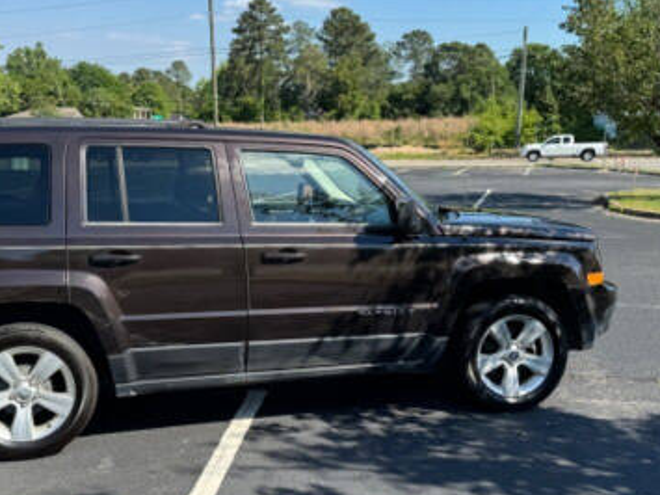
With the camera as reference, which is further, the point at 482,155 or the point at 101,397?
the point at 482,155

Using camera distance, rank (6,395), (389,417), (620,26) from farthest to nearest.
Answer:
(620,26)
(389,417)
(6,395)

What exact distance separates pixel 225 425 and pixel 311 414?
0.58 metres

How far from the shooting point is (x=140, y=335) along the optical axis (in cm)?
440

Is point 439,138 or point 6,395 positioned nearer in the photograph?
point 6,395

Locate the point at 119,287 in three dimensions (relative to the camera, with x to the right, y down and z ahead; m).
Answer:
(-1.19, 0.23, 4.33)

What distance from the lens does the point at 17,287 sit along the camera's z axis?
416 centimetres

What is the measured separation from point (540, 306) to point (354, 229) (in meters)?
1.38

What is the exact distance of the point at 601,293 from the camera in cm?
538

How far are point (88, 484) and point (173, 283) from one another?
1.18 meters

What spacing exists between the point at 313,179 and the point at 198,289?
1012mm

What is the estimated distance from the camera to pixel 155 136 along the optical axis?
4.54 m

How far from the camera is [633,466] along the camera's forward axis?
4399 millimetres

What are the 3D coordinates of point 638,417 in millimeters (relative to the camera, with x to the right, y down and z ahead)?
(2017, 1118, 5172)

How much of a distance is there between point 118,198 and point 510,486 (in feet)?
8.77

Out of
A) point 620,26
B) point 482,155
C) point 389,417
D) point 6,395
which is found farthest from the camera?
point 482,155

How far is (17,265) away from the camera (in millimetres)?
4180

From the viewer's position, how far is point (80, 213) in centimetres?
433

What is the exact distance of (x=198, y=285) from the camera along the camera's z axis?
445 centimetres

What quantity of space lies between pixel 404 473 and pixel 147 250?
1.88 meters

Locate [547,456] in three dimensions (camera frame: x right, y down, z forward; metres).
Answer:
(1.24, 1.20, 4.50)

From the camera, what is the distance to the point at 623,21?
62.2 feet

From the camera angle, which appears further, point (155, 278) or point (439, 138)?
point (439, 138)
